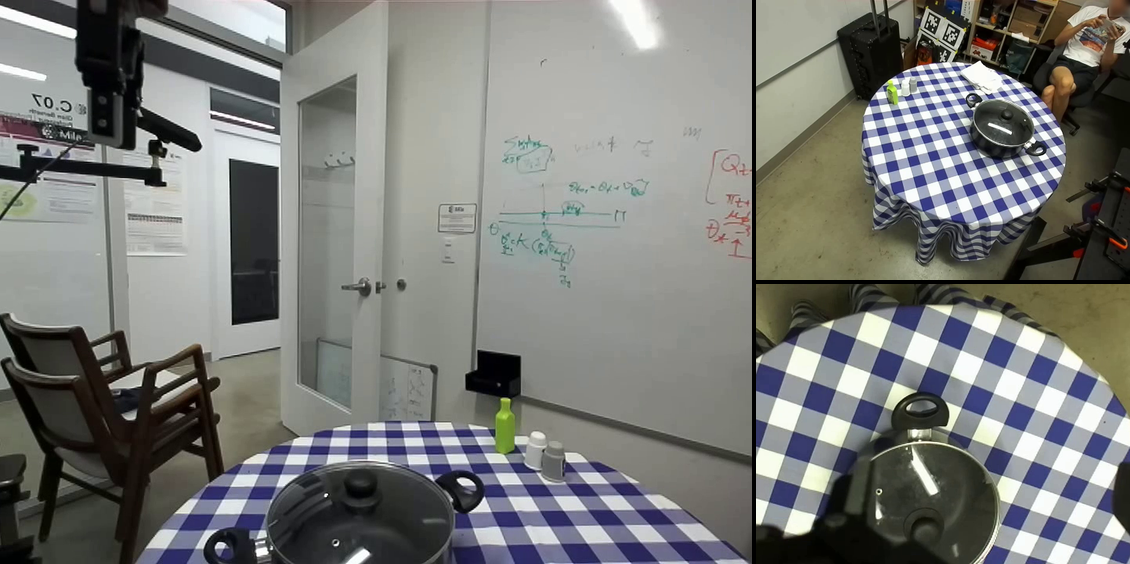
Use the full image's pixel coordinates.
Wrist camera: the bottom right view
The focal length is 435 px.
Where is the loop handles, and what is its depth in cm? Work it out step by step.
Location: (920, 421)
Opposite edges: (891, 414), (948, 408)
Size in the image = sqrt((948 - 891)**2 + (414 - 408)**2) = 57 px
Physical size ~ 7.8 cm
Distance = focal length * physical size / size in the image = 435 * 7.8 / 57 = 59.5 cm
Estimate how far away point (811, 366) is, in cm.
66.9
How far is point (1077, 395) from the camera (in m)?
0.741
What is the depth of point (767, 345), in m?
0.956
